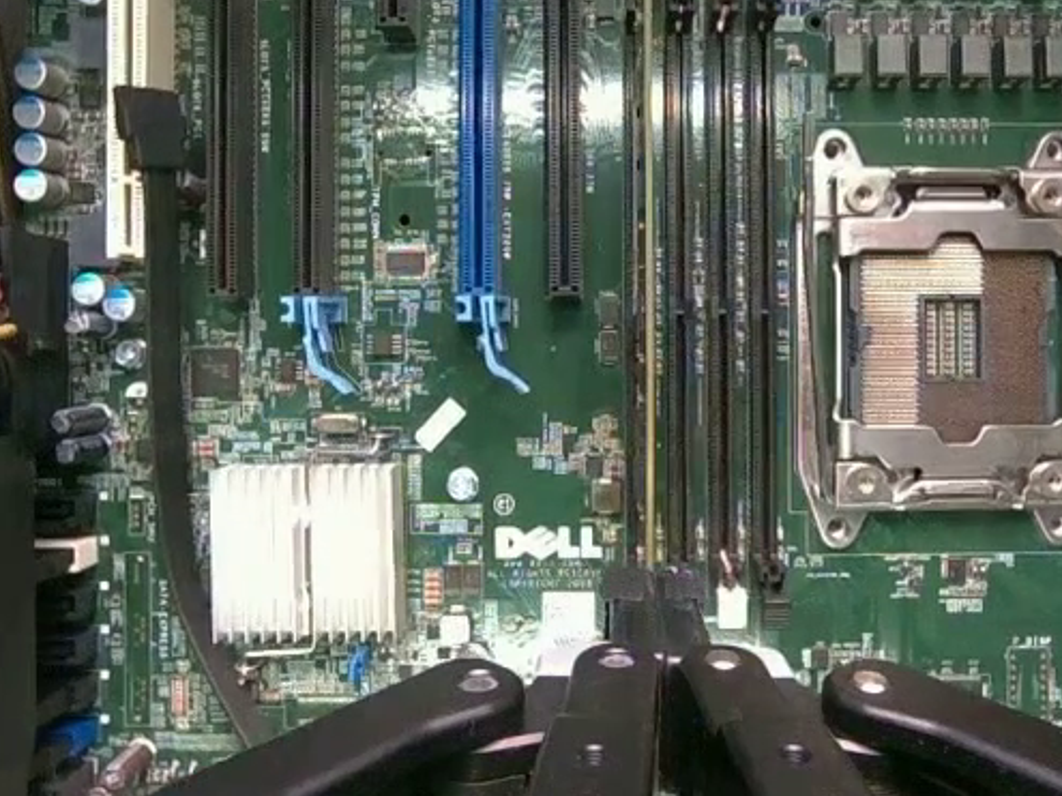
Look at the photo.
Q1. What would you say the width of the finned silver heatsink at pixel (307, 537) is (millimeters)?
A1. Looks like 45 mm.

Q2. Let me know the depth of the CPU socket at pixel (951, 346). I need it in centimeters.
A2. Roughly 20.7 cm from the viewpoint.

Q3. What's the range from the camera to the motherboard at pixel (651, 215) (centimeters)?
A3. Its depth is about 20.7 cm.

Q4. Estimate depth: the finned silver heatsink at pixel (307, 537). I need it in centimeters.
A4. That's 20.0 cm.

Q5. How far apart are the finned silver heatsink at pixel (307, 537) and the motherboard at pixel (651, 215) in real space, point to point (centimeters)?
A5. approx 11.3 cm

